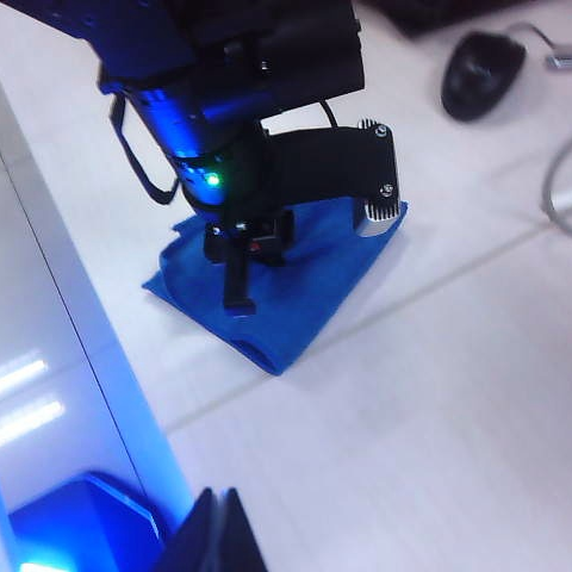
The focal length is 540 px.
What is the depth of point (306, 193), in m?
0.32
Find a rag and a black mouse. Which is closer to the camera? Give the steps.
Rag: pixel (298, 298), depth ~ 40.3 cm
Black mouse: pixel (484, 72), depth ~ 47.1 cm
Compare the depths: 40.3 < 47.1
Closer: rag
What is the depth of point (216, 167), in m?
0.28
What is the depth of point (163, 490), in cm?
105.0
